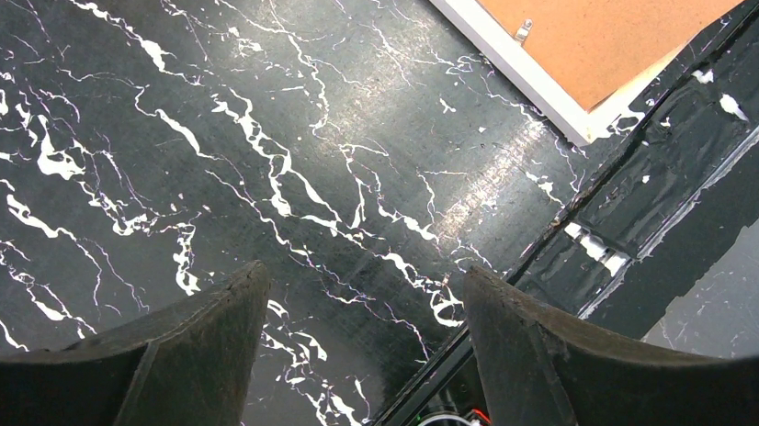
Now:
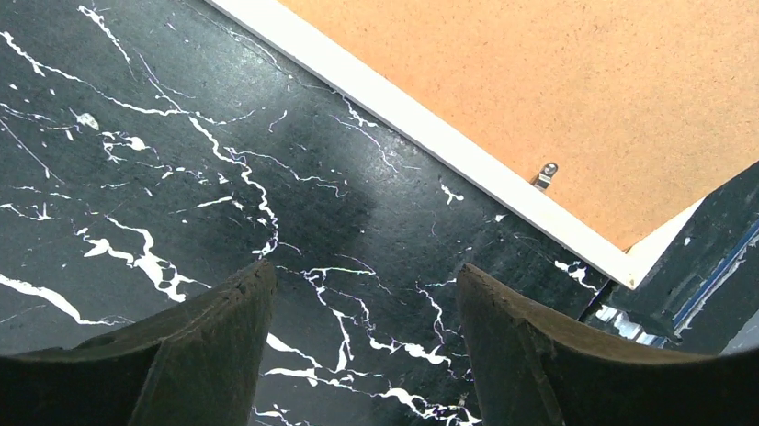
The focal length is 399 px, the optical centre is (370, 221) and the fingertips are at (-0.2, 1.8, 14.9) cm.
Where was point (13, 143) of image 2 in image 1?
[194, 39]
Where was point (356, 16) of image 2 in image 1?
out of view
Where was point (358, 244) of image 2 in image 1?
[379, 130]
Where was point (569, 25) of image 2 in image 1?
out of view
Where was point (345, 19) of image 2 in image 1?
out of view
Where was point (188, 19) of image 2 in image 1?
out of view
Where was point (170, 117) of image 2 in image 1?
[278, 34]
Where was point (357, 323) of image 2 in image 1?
[371, 192]
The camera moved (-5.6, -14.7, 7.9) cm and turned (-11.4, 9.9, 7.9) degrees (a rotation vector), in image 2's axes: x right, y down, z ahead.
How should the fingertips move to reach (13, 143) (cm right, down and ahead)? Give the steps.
Same point in image 1: (194, 39)
Lens distortion: small
Without the rotation = (194, 39) rotated by (11.4, -9.9, -7.9) degrees = (37, -58)
Disparity in y = -58 − 143 = -201 px
Pixels from centre = -58 − 221 = -279 px
Depth = (focal length × move down − pixels from centre × move ahead) / disparity = (399 × (-14.7) − (-279) × 7.9) / (-201) = (-5865.3 − (-2204.1)) / (-201) = -3661.2 / (-201) = 18.2 cm
Right of the camera ≈ -16.6 cm
Down from the camera ≈ -3.6 cm
Offset = (right, down, depth) − fingertips = (-16.6, -3.6, 18.2) − (-0.2, 1.8, 14.9) = (-16.4, -5.4, 3.3) cm
If I closed now, would that point be between the fingertips? no
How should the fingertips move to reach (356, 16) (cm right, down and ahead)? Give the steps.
Same point in image 1: out of view, so can't triangulate
Depth ≈ 17.6 cm
Right of the camera ≈ -0.6 cm
Down from the camera ≈ -9.2 cm
Offset = (right, down, depth) − fingertips = (-0.6, -9.2, 17.6) − (-0.2, 1.8, 14.9) = (-0.4, -11.0, 2.7) cm
If I closed now, would that point be between the fingertips? no
